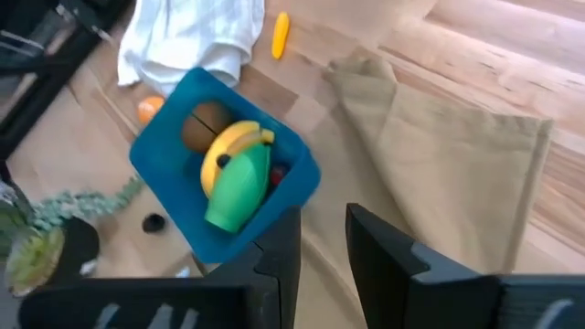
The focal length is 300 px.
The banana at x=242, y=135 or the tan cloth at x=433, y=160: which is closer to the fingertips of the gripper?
tan cloth
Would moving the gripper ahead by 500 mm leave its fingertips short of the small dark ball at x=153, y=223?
No.
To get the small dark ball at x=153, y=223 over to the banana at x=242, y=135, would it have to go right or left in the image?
right
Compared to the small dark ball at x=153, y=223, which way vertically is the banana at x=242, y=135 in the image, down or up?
up
